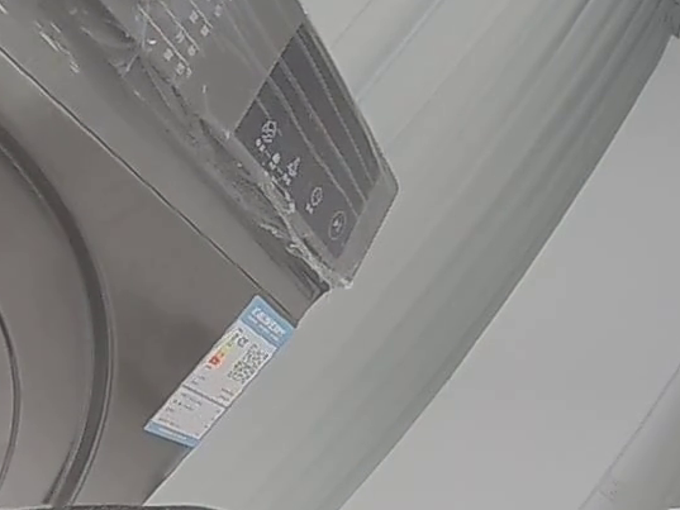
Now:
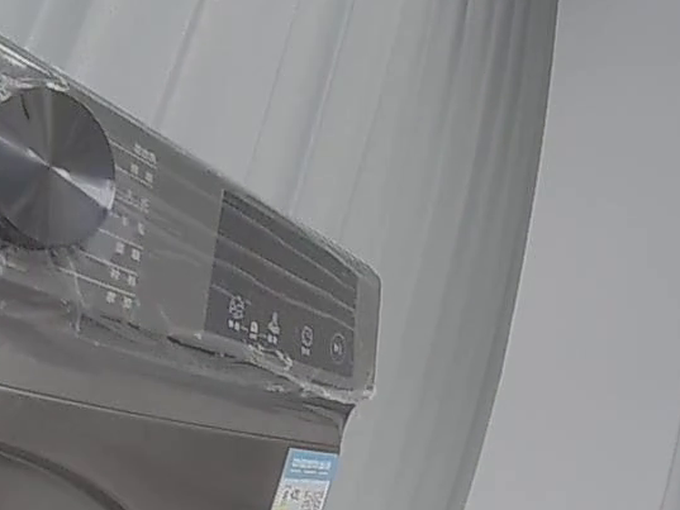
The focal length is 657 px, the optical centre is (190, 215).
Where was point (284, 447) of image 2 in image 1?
[252, 290]
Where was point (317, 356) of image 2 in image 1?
[317, 219]
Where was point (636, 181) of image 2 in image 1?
[651, 261]
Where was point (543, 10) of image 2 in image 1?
[639, 66]
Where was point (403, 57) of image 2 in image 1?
[492, 42]
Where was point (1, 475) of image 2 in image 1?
[2, 177]
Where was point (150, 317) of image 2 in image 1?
[192, 91]
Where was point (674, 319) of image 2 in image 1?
[627, 401]
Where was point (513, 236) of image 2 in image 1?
[517, 258]
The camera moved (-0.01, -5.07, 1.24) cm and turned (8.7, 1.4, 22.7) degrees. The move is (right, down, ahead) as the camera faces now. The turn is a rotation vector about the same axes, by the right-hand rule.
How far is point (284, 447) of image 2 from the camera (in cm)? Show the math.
Same point in image 1: (252, 290)
Lens distortion: too large to triangulate
Depth ≈ 37.8 cm
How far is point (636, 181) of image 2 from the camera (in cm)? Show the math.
Same point in image 1: (651, 261)
Lens distortion: too large to triangulate
Depth ≈ 223.5 cm
